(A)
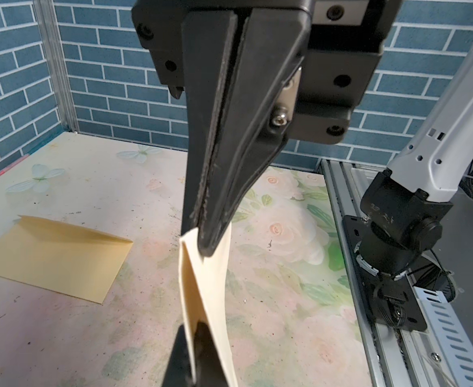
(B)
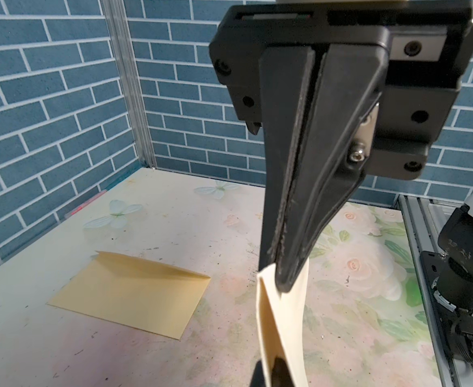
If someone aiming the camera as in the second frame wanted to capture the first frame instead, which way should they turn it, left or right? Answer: right
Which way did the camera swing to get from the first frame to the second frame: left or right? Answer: left
